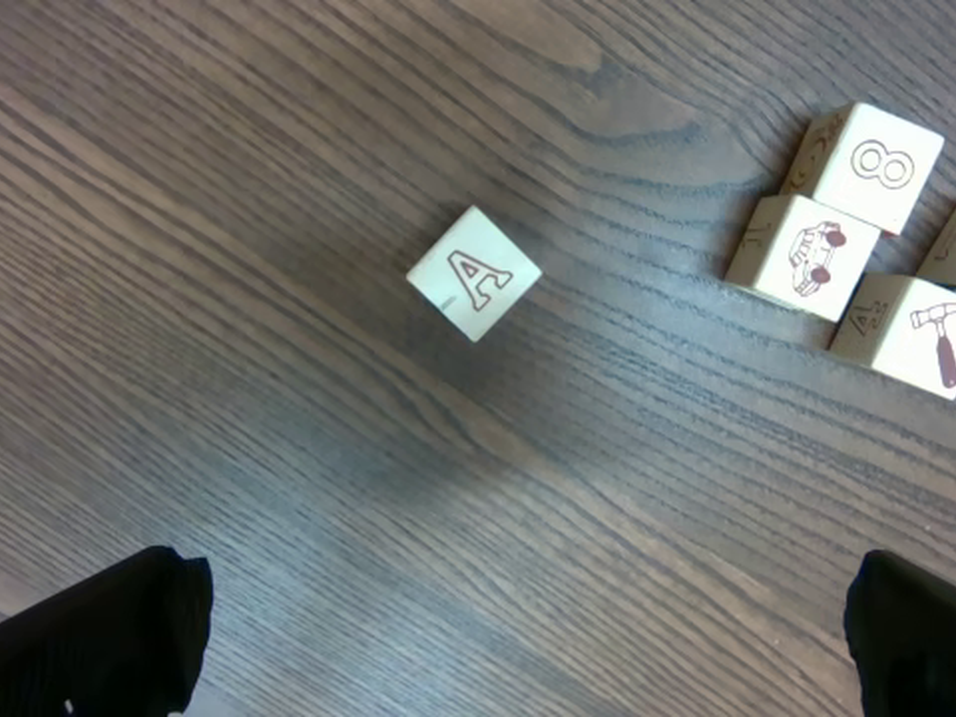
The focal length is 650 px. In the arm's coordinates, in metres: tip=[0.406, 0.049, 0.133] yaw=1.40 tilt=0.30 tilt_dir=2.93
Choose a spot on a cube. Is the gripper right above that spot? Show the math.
Cube: at (477, 273)
Where the gripper would land: (497, 395)
Gap right in the image ≈ -0.006 m
Gap up in the image ≈ 0.044 m
Image right, in the arm's axes = (cos(yaw), sin(yaw)) = (cos(1.40), sin(1.40)) = (0.170, 0.985)
Image up, in the arm's axes = (-sin(yaw), cos(yaw)) = (-0.985, 0.170)
Move = gap right × image right + gap up × image up = -0.006 × (0.170, 0.985) + 0.044 × (-0.985, 0.170) = (-0.044, 0.002) m
New position = tip + move = (0.406, 0.049) + (-0.044, 0.002) = (0.362, 0.051) m
Distance to move = √((-0.044)² + 0.002²) = 0.044 m
Lined up (within 0.02 m)? 0.044 ≥ 0.02, so no
